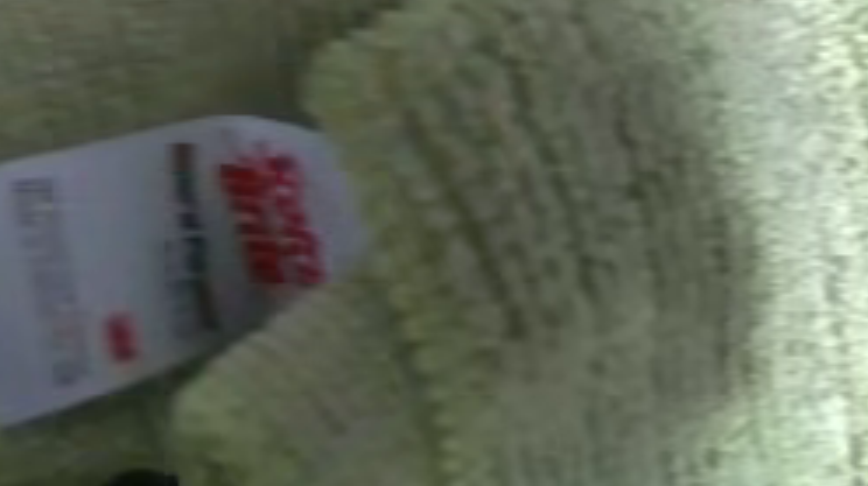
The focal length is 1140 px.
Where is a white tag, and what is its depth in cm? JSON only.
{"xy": [131, 246], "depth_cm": 9.2}
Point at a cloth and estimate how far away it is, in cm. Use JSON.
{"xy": [754, 64], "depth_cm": 11.2}
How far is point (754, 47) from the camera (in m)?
0.112
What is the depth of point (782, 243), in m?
0.115
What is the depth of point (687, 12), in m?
0.107
